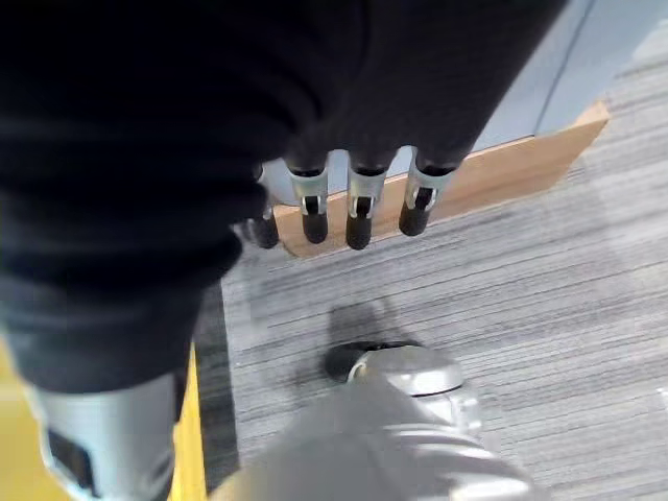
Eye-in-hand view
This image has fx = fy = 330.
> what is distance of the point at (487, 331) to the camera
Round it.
I'd say 57 centimetres.
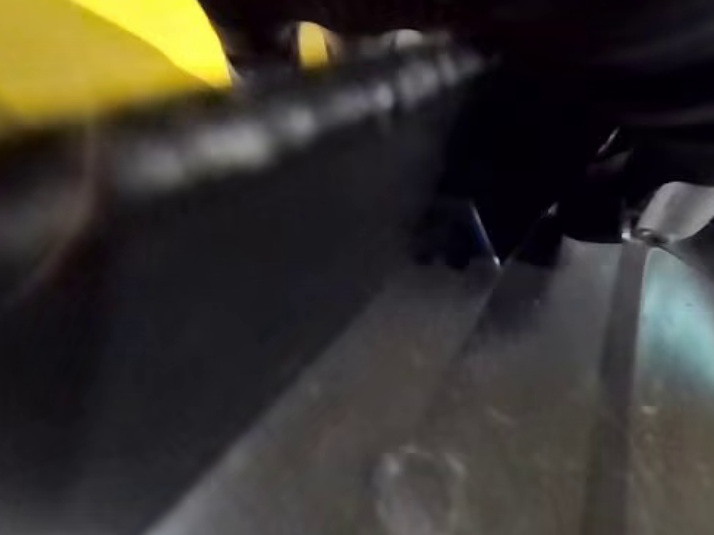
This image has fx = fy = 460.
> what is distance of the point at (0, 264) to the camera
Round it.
I'd say 10 centimetres.
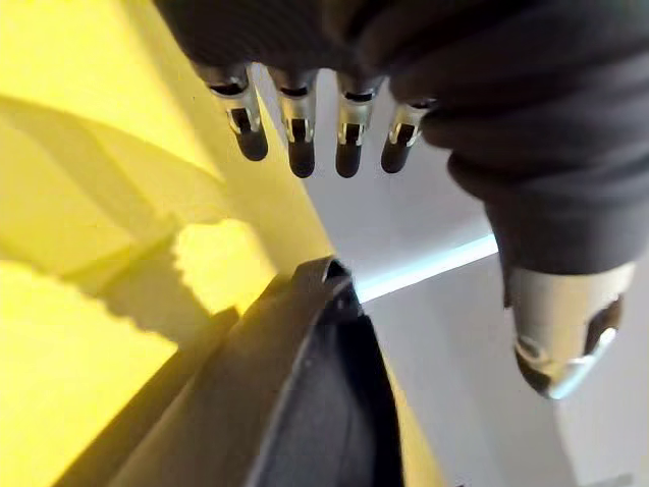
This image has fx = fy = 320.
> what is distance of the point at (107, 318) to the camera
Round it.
I'd say 11 centimetres.
